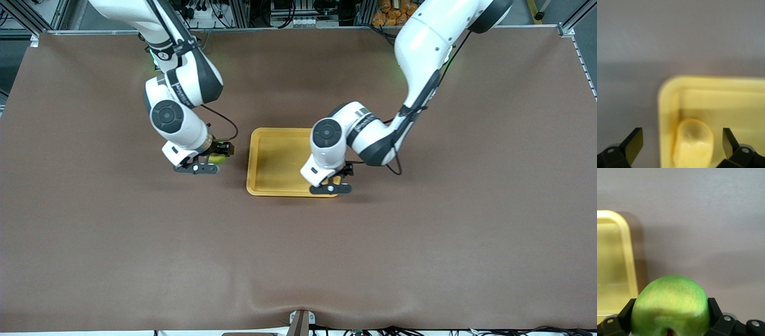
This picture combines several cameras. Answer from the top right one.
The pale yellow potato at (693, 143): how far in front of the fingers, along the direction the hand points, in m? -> 0.033 m
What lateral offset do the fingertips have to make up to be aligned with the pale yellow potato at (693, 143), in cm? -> 1.3 cm to the right
